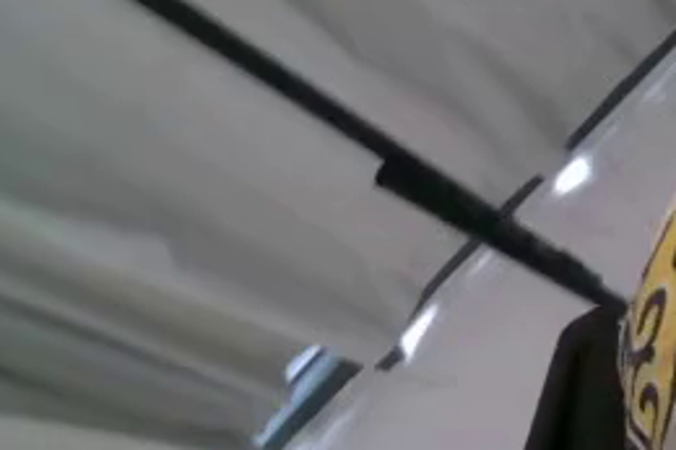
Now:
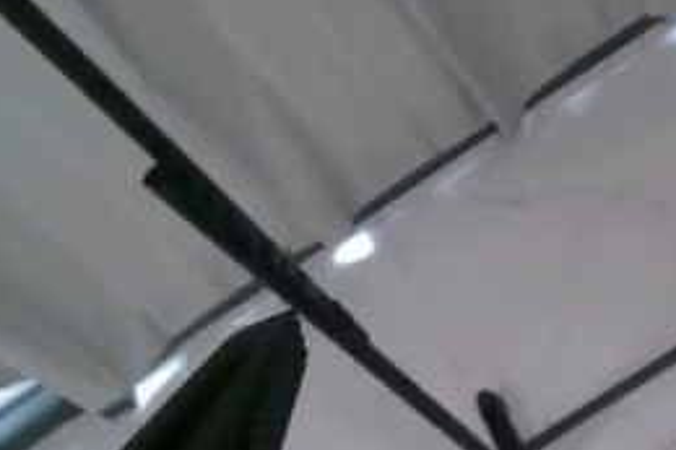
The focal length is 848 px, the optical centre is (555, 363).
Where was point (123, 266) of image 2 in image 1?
[371, 233]
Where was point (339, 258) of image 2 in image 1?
[560, 188]
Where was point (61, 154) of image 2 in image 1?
[302, 144]
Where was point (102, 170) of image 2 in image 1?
[338, 150]
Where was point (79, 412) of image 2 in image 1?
[359, 368]
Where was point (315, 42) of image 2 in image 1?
out of view
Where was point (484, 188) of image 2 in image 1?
out of view
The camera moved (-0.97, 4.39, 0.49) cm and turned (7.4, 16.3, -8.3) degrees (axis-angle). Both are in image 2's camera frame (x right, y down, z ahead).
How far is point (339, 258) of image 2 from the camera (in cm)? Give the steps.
In image 1: (560, 188)
Lens distortion: small
Without the rotation = (560, 188) rotated by (-7.4, -16.3, 8.3) degrees = (333, 281)
Disparity in y = 281 − 258 = 23 px
Pixels from centre = 281 − 363 = -82 px
Depth = (focal length × move down − pixels from centre × move ahead) ÷ disparity = (848 × 4.39 − (-82) × 0.49) ÷ 23 = (3722.72 − (-40.18)) ÷ 23 = 3762.9 ÷ 23 = 163.6 cm
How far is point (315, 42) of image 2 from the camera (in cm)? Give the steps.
In image 1: out of view, so can't triangulate
Depth by eye ≈ 141.0 cm
